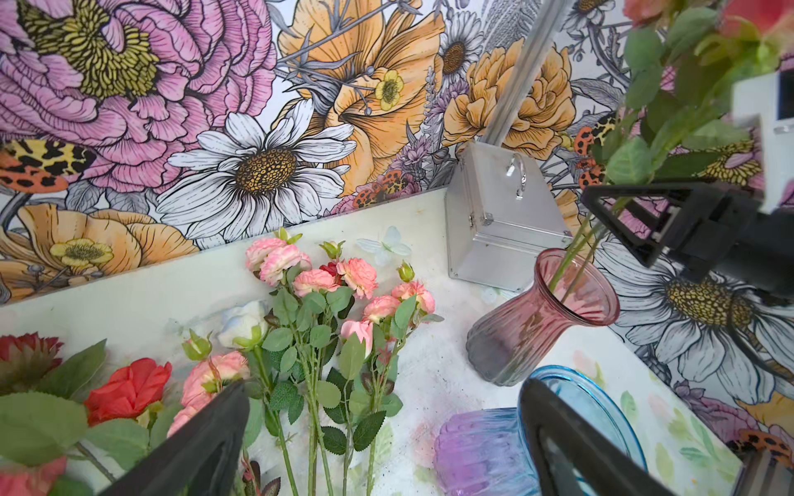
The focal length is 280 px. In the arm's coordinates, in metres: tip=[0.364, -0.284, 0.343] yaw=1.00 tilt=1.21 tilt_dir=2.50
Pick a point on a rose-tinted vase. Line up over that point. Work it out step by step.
Rose-tinted vase: pixel (511, 338)
Where the gripper would land: (337, 476)
Error right in the image ≈ 0.220 m
Error up in the image ≈ 0.138 m
Image right, in the arm's axes = (cos(yaw), sin(yaw)) = (cos(1.00), sin(1.00)) = (0.540, 0.841)
Image up, in the arm's axes = (-sin(yaw), cos(yaw)) = (-0.841, 0.540)
Move = error right * image right + error up * image up = 0.220 * (0.540, 0.841) + 0.138 * (-0.841, 0.540) = (0.003, 0.260) m
Goal = tip + move = (0.364, -0.284) + (0.003, 0.260) = (0.367, -0.024) m
Distance to move = sqrt(0.003^2 + 0.260^2) = 0.260 m
Already lined up (within 0.02 m)? 0.260 >= 0.02, so no
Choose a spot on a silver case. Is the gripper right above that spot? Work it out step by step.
Silver case: pixel (503, 228)
Where the gripper would land: (337, 476)
Error right in the image ≈ 0.232 m
Error up in the image ≈ 0.300 m
Image right, in the arm's axes = (cos(yaw), sin(yaw)) = (cos(1.00), sin(1.00)) = (0.540, 0.841)
Image up, in the arm's axes = (-sin(yaw), cos(yaw)) = (-0.841, 0.540)
Move = error right * image right + error up * image up = 0.232 * (0.540, 0.841) + 0.300 * (-0.841, 0.540) = (-0.127, 0.357) m
Goal = tip + move = (0.364, -0.284) + (-0.127, 0.357) = (0.237, 0.073) m
Distance to move = sqrt((-0.127)^2 + 0.357^2) = 0.379 m
Lined up (within 0.02 m)? 0.379 >= 0.02, so no
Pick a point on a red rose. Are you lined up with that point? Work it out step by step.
Red rose: pixel (130, 391)
Where the gripper would land: (337, 476)
Error right in the image ≈ -0.242 m
Error up in the image ≈ 0.064 m
Image right, in the arm's axes = (cos(yaw), sin(yaw)) = (cos(1.00), sin(1.00)) = (0.540, 0.841)
Image up, in the arm's axes = (-sin(yaw), cos(yaw)) = (-0.841, 0.540)
Move = error right * image right + error up * image up = -0.242 * (0.540, 0.841) + 0.064 * (-0.841, 0.540) = (-0.185, -0.169) m
Goal = tip + move = (0.364, -0.284) + (-0.185, -0.169) = (0.179, -0.453) m
Distance to move = sqrt((-0.185)^2 + (-0.169)^2) = 0.251 m
Lined up (within 0.02 m)? 0.251 >= 0.02, so no
